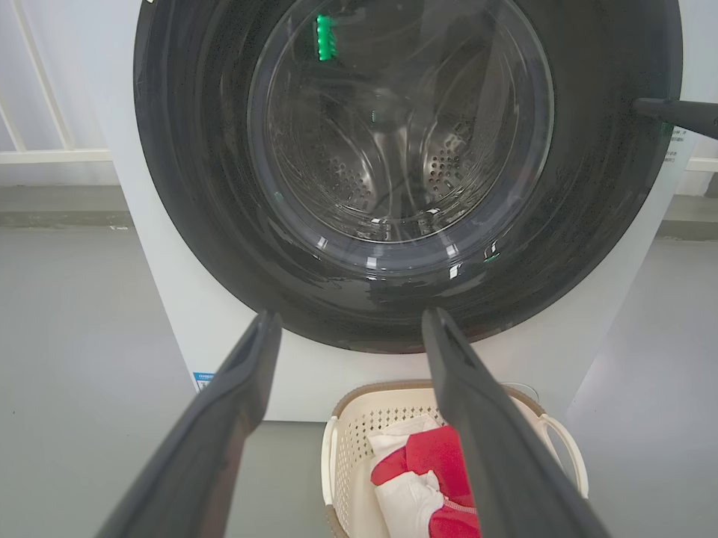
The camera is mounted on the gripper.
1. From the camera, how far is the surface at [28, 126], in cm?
111.1 cm.
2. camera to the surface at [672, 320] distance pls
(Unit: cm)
87.9 cm.
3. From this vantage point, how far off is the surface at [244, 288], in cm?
41.2 cm.
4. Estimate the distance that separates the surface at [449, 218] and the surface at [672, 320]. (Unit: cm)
81.4 cm.
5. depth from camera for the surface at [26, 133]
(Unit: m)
1.125 m.
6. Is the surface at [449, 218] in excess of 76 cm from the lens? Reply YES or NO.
NO.
